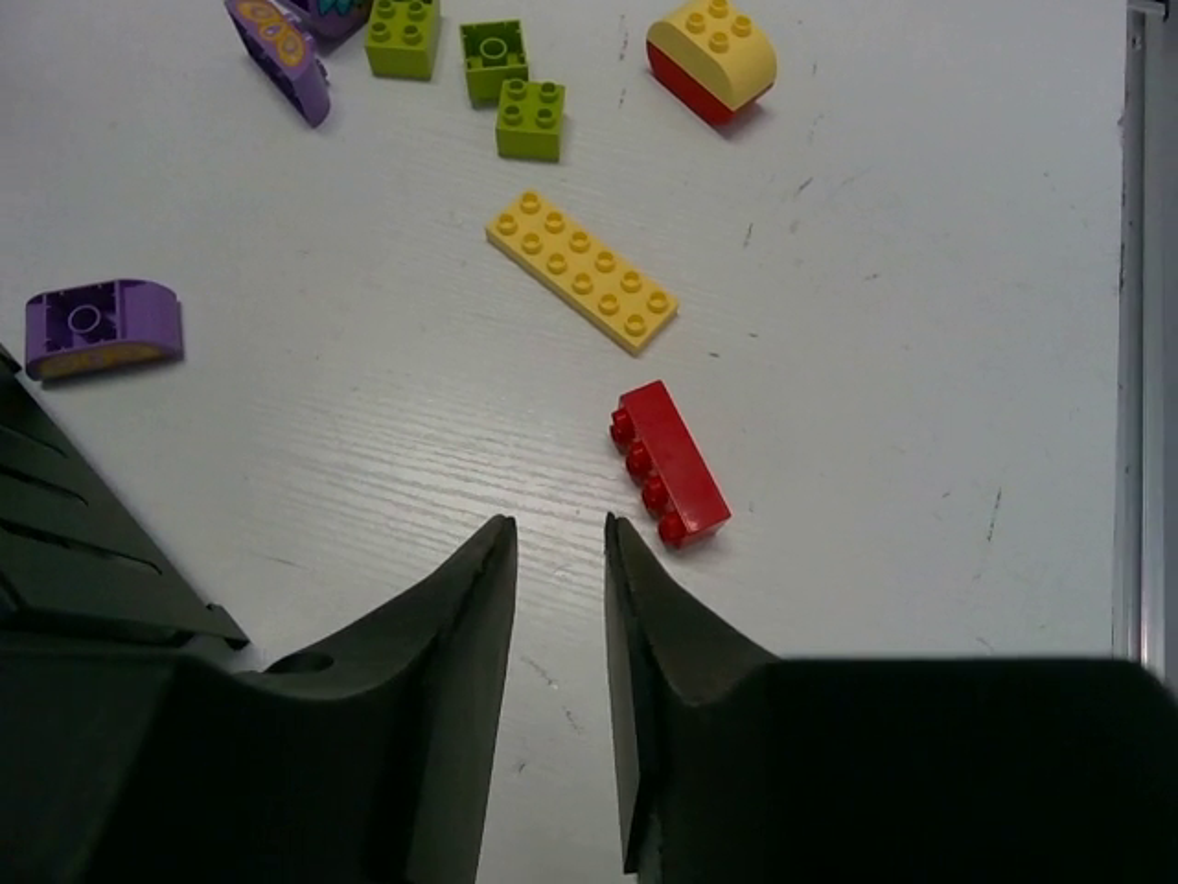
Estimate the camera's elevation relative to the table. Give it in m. 0.304 m.
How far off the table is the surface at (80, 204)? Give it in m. 0.000 m.
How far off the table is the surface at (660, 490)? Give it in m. 0.026 m.
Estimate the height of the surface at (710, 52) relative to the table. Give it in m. 0.038 m.
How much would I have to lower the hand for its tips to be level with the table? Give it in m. 0.157 m.
